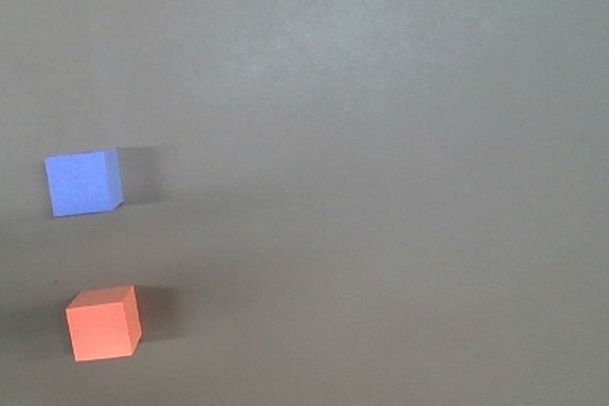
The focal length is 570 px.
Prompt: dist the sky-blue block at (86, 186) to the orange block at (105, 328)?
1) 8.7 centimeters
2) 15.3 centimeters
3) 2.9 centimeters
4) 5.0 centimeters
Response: 2

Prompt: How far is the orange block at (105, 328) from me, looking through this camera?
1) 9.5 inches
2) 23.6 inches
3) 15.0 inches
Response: 2

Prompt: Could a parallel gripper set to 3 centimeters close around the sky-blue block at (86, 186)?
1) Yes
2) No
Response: 2

